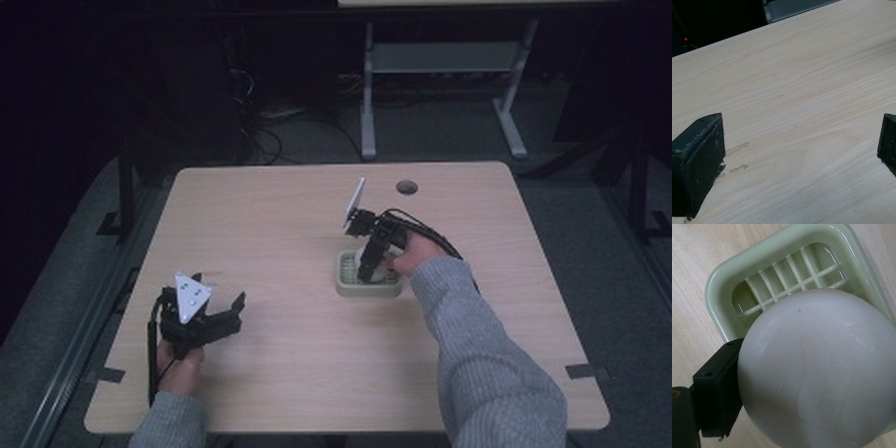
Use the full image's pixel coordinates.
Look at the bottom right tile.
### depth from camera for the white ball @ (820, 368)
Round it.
about 3 inches

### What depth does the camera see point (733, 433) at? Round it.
about 6 inches

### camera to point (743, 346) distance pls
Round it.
about 3 inches

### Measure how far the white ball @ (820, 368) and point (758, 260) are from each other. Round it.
about 3 inches

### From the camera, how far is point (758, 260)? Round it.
about 4 inches

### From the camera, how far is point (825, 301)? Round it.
about 3 inches

